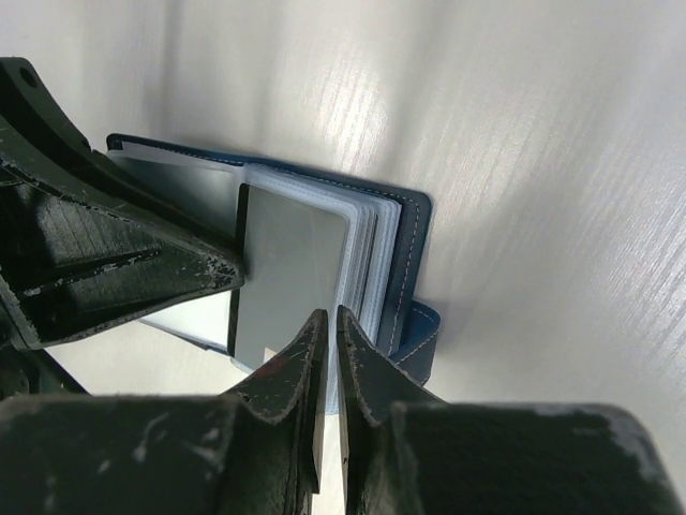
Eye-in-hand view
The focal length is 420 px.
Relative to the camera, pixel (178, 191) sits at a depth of 7.8 in.
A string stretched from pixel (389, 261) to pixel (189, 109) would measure 4.9 in.
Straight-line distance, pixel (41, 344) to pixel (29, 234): 1.7 in.
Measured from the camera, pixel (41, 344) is 6.2 in away.
